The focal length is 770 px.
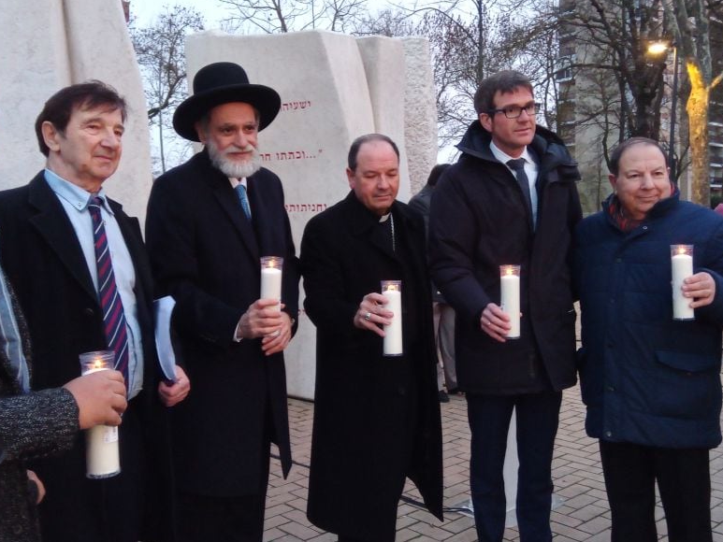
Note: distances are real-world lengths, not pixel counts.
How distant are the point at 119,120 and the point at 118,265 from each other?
0.45 metres

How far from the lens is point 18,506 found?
1.60m

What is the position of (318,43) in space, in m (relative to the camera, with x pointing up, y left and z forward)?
(1.82, 0.34, 6.17)

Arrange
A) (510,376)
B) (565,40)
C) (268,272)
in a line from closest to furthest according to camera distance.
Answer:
(268,272)
(510,376)
(565,40)

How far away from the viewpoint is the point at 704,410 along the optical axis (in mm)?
2785

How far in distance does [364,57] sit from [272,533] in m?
4.54

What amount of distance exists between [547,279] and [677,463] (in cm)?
83

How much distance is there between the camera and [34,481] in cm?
177

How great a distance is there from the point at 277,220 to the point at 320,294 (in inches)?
13.2

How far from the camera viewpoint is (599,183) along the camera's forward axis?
2605cm

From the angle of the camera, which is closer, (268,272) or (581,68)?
(268,272)

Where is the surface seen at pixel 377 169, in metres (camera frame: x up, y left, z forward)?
(0.39, -0.06, 2.98)

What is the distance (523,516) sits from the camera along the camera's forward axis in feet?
10.6

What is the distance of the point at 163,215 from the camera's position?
2776 mm

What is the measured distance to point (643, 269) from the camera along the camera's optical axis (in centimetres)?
284

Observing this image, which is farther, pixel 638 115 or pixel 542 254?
pixel 638 115

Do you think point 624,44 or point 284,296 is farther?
point 624,44

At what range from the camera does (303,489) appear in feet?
15.2

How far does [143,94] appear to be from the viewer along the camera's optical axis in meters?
5.89

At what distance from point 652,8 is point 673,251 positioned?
1863 cm

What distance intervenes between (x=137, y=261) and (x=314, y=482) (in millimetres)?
1208

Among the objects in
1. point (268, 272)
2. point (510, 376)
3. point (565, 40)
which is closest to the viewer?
point (268, 272)

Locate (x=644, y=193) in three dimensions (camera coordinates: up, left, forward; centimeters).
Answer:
(28, -104, 285)
